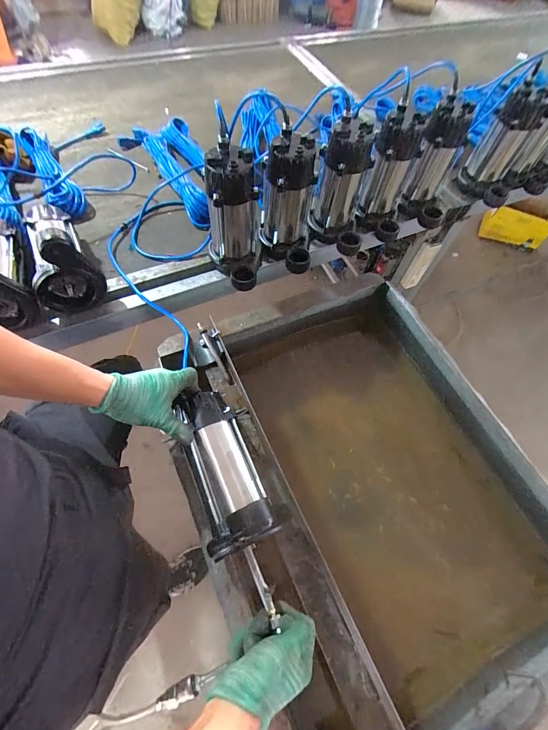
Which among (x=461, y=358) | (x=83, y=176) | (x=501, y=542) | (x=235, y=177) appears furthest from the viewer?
(x=461, y=358)

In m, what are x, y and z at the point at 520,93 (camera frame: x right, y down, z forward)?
(0.598, -0.658, 0.799)

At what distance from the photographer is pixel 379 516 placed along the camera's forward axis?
0.731 meters

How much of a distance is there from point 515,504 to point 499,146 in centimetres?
90.3

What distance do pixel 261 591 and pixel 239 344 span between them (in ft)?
1.643

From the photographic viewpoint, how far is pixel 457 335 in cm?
172.4

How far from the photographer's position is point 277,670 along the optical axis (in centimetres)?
34.5

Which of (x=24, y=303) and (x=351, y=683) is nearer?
(x=351, y=683)

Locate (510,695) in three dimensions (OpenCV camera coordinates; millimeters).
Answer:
(329, 459, 458)

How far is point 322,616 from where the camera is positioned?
48.4 centimetres

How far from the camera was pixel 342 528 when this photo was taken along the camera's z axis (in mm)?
708

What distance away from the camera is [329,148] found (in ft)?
2.178

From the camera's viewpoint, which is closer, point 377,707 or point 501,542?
point 377,707

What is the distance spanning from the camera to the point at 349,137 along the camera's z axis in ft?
2.095

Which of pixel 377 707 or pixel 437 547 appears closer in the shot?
pixel 377 707

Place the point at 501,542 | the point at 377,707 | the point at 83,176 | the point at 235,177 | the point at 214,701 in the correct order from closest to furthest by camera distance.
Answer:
1. the point at 214,701
2. the point at 377,707
3. the point at 235,177
4. the point at 501,542
5. the point at 83,176

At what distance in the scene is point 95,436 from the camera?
585mm

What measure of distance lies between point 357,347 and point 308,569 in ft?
1.734

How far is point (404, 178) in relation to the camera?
789mm

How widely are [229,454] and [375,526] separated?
427mm

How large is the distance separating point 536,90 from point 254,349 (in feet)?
2.998

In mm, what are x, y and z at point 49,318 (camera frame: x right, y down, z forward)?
(-459, -96, 674)

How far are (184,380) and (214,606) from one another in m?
1.089
